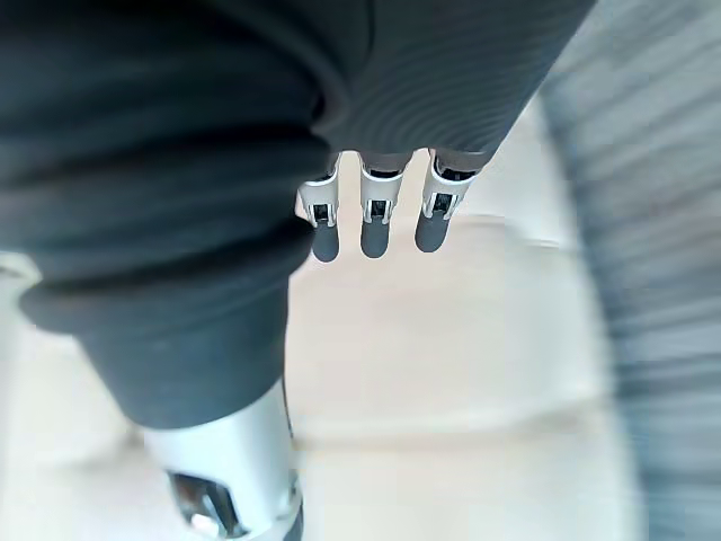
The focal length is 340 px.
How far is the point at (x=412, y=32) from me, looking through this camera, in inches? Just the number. 1.9
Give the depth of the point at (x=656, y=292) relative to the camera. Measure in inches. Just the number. 17.8
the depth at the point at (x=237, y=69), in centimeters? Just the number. 3.8
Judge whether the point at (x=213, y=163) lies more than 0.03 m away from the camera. yes
